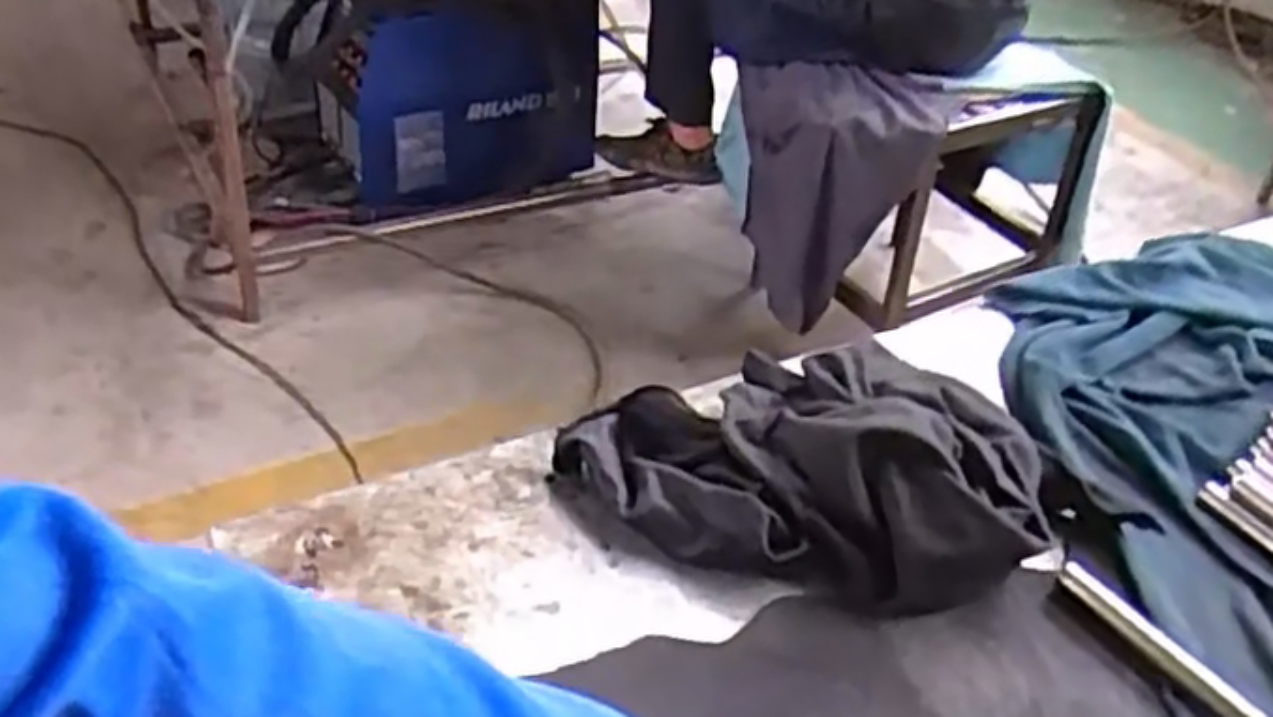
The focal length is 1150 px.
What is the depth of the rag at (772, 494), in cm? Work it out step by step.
Opposite edges: (576, 419), (1050, 545)
Real size ≈ 24.8 cm
Size in pixels = √((1050 - 576)² + (545 - 419)²) = 490 px
Depth = focal length × real size / size in pixels = 1150 × 24.8 / 490 = 58.2 cm
